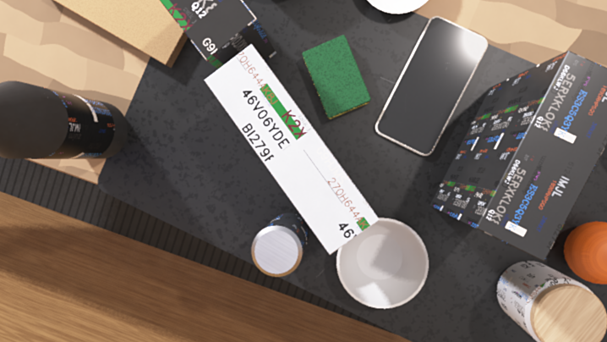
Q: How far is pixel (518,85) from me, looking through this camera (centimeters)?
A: 51.7 cm
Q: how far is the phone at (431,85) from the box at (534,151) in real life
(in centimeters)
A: 22.8 cm
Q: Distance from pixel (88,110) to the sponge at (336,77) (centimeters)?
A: 29.2 cm
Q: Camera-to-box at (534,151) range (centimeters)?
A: 42.7 cm
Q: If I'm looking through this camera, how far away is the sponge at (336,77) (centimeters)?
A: 62.5 cm
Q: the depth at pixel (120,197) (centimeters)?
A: 67.3 cm
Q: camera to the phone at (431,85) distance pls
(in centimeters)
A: 63.5 cm
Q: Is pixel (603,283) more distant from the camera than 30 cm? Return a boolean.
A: True
